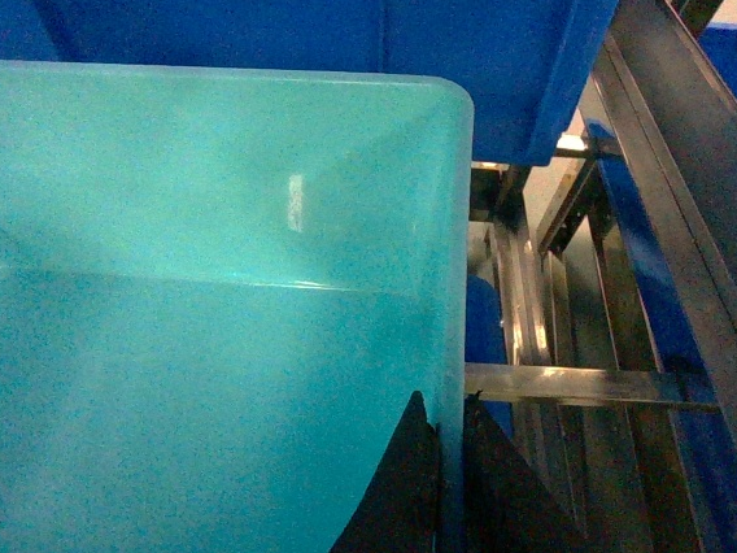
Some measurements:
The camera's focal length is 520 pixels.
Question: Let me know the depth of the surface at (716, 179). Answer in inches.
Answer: about 12.3 inches

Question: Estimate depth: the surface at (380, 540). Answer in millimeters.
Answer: about 65 millimeters

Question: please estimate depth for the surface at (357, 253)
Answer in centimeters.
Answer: about 21.1 centimeters

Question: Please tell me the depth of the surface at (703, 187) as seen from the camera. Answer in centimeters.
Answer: about 32.0 centimeters

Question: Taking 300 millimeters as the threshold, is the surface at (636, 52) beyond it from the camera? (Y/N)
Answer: Y

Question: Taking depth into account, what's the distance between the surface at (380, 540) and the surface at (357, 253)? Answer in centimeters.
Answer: about 15.2 centimeters

